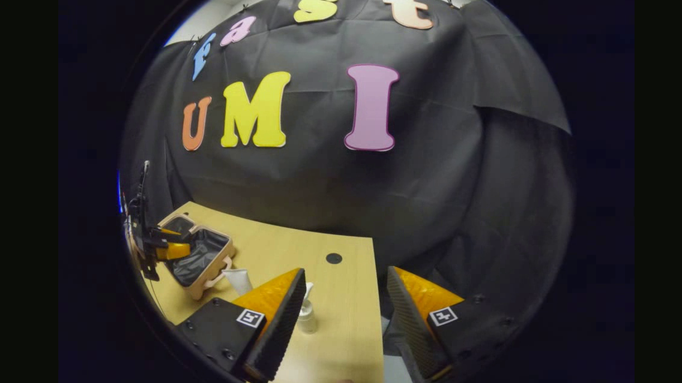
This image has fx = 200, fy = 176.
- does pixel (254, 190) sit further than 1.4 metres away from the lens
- no
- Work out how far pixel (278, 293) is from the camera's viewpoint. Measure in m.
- roughly 0.098 metres
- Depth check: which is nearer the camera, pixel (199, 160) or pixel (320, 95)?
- pixel (320, 95)
